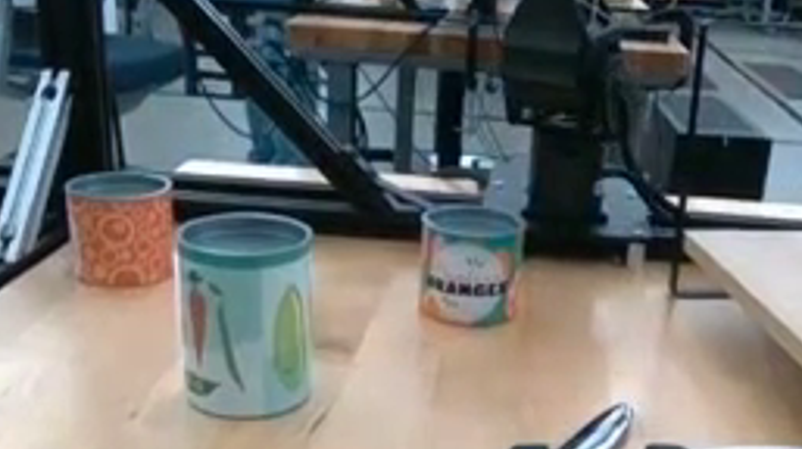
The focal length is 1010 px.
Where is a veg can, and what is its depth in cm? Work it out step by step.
Pixel: (248, 251)
Opposite edges: (244, 213), (244, 416)
Apparent size = 416 - 213 = 203 px
True size ~ 10.4 cm
Distance = focal length * true size / apparent size = 1010 * 10.4 / 203 = 51.7 cm
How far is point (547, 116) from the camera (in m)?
0.728
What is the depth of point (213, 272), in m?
0.464
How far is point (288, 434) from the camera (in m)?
0.481
